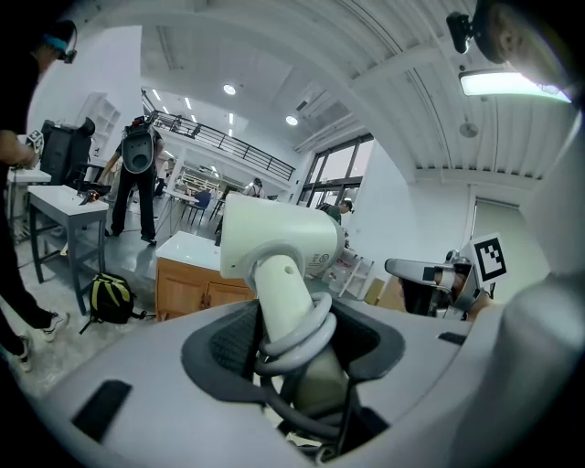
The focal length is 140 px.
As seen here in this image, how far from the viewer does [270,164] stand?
21.039 ft

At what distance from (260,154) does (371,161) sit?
205.18 inches

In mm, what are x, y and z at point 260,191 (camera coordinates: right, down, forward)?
(-904, -1143, 3606)

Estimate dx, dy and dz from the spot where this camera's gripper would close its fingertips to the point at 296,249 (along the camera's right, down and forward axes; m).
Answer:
(-0.005, -0.041, -0.006)

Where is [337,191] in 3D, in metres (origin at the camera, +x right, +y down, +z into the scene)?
(1.427, -1.346, 4.200)

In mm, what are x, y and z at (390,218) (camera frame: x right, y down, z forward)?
(1837, -289, 2273)

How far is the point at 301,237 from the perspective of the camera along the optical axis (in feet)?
0.347

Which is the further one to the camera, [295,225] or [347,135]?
[347,135]

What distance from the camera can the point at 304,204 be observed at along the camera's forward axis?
559.7cm

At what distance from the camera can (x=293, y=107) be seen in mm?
4409

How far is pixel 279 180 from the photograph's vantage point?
655.6 cm

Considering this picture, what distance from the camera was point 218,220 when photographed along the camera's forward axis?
4.109 meters

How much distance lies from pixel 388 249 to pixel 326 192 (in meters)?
3.082

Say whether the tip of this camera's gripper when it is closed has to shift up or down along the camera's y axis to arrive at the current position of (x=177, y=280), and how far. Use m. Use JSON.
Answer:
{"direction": "down", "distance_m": 0.187}

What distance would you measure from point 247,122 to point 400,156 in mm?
6960

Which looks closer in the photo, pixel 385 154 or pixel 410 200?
pixel 410 200

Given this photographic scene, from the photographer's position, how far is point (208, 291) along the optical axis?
25.48 inches

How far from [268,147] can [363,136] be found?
4.480m

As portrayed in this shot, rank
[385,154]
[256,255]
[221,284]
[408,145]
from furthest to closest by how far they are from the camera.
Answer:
[385,154] > [408,145] > [221,284] > [256,255]

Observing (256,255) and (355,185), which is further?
(355,185)

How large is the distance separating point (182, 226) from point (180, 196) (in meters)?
1.172

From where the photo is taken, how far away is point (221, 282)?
669mm

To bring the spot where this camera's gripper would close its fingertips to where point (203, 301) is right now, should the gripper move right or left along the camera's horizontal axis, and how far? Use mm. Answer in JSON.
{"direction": "left", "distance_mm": 509}

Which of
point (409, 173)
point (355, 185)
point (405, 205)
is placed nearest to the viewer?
point (409, 173)

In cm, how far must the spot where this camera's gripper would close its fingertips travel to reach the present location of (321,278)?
268.4

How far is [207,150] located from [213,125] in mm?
1738

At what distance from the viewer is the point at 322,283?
238.6cm
